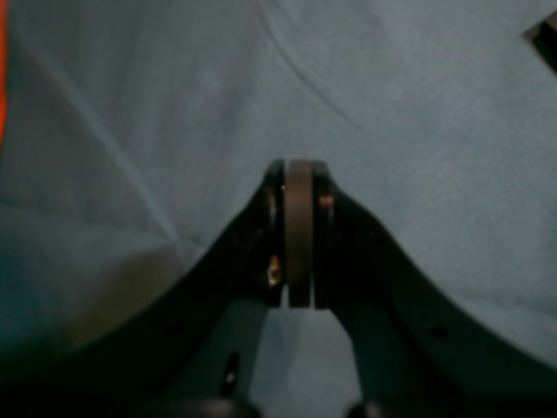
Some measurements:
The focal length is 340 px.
**Let me know the depth of the spot at pixel (339, 210).**
3.5 inches.

**distance from camera to the spot at pixel (337, 179)?**
8.1 inches.

**Depth of the spot at pixel (12, 356) from the viewer?**
8.3 inches.

**Say which is more distant from the camera: the spot at pixel (286, 178) or the spot at pixel (218, 165).**
The spot at pixel (218, 165).

**Range to the spot at pixel (237, 105)?**
8.7 inches.

